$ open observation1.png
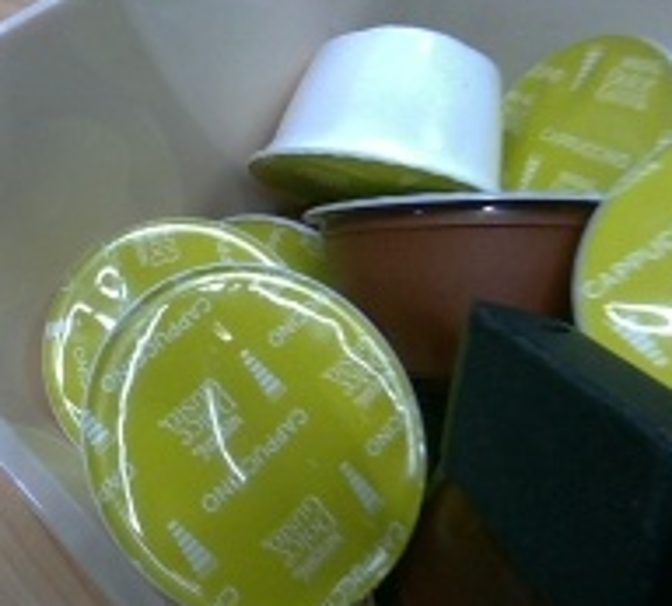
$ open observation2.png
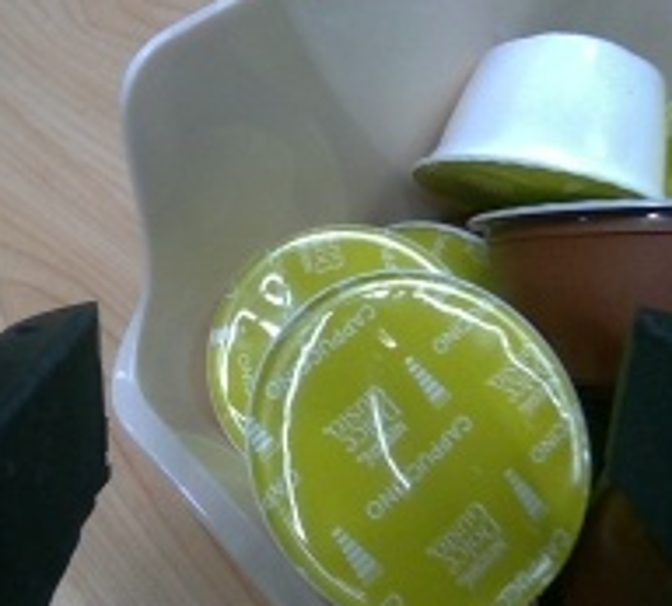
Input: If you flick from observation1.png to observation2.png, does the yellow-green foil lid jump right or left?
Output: right
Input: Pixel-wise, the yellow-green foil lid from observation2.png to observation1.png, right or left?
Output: left
